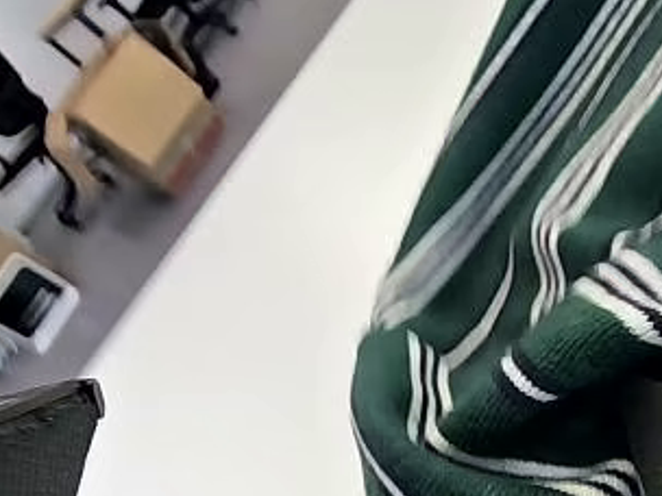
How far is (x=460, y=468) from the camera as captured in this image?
0.313ft

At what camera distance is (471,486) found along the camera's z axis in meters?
0.092

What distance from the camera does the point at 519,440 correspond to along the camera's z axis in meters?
0.096

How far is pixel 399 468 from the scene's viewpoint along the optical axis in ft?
0.323

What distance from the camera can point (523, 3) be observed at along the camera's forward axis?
7.94 inches
